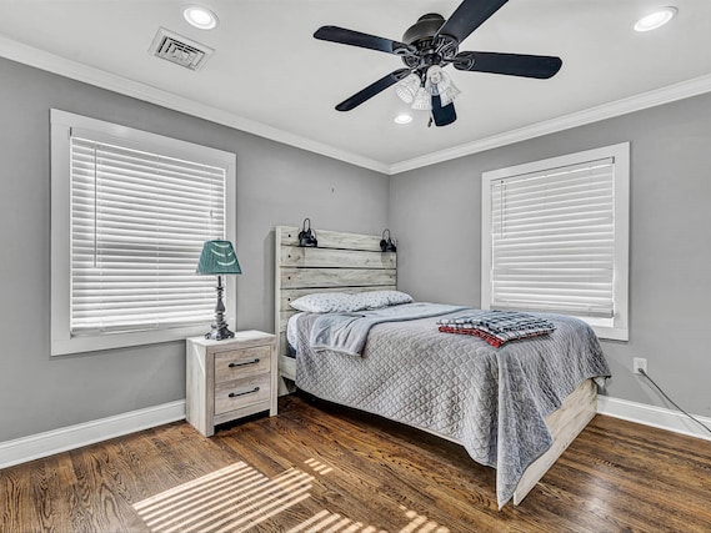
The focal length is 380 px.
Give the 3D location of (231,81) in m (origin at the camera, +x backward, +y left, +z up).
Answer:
(-2.61, 0.85, 1.27)

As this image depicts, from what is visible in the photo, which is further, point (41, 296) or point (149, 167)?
point (149, 167)

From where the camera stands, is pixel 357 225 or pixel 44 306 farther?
pixel 357 225

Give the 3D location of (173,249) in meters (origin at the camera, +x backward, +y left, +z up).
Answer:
(-2.85, 1.36, 0.13)

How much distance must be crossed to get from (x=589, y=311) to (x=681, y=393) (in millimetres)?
779

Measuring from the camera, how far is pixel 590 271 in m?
3.04

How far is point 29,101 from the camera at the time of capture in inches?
90.0

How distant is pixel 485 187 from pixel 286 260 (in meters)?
2.04

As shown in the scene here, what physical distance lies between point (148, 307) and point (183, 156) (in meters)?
1.16

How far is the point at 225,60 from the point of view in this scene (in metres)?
2.36

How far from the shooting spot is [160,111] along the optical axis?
281 centimetres

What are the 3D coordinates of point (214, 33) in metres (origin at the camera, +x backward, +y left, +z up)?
(-2.10, 0.78, 1.29)

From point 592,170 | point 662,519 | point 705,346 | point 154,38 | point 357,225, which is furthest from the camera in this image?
point 357,225

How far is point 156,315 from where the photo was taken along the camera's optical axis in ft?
9.04

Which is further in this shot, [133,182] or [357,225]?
[357,225]

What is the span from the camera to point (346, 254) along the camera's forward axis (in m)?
3.96

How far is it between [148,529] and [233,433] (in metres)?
0.96

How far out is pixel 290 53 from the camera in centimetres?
227

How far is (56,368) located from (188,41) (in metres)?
2.13

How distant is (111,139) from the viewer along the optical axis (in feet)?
8.40

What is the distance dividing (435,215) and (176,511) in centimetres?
337

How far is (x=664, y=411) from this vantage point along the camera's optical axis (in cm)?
269

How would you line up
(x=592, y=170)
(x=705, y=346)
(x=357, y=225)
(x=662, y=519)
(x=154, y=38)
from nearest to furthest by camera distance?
1. (x=662, y=519)
2. (x=154, y=38)
3. (x=705, y=346)
4. (x=592, y=170)
5. (x=357, y=225)
